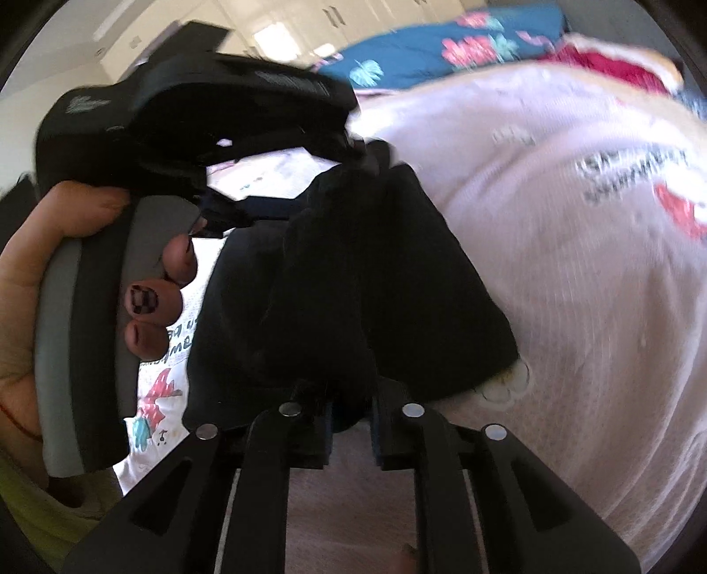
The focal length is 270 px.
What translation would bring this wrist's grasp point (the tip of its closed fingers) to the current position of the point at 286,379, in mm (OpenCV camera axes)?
(-33, 7, -4)

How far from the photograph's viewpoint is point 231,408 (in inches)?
5.10

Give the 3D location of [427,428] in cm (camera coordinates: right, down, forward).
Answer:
(2.2, 4.0, 6.9)

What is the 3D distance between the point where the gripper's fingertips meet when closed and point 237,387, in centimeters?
6.8

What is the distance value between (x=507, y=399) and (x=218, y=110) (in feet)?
0.566

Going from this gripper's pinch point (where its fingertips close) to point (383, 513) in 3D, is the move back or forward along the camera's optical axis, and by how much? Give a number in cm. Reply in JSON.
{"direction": "back", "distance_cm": 3.6}

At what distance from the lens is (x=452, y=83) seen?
0.573m

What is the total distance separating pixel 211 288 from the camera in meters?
0.203

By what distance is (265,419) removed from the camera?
7.2cm

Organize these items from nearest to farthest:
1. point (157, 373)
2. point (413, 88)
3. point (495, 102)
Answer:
1. point (157, 373)
2. point (495, 102)
3. point (413, 88)

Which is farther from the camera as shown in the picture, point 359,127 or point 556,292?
point 359,127

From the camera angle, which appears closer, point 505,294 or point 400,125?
point 505,294

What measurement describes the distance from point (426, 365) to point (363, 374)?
0.098 ft

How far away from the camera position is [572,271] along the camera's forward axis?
0.128 m

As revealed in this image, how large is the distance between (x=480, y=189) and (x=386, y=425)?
22.1cm

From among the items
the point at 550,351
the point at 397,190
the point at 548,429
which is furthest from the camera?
the point at 397,190

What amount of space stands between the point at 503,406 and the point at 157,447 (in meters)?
0.297

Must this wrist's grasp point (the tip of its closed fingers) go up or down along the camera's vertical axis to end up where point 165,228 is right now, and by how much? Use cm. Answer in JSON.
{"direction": "up", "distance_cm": 6.1}

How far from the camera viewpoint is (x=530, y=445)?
84 mm

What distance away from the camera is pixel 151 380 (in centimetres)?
27.0

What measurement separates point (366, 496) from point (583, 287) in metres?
0.166

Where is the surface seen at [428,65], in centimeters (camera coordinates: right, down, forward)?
(25.7, -74.8, 64.3)

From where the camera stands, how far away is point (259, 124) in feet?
0.299

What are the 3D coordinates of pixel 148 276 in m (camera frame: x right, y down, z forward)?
(-0.074, -0.005, 0.078)

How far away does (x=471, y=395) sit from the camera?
0.116 m

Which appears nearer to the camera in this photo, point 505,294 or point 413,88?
point 505,294

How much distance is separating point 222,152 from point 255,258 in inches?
4.19
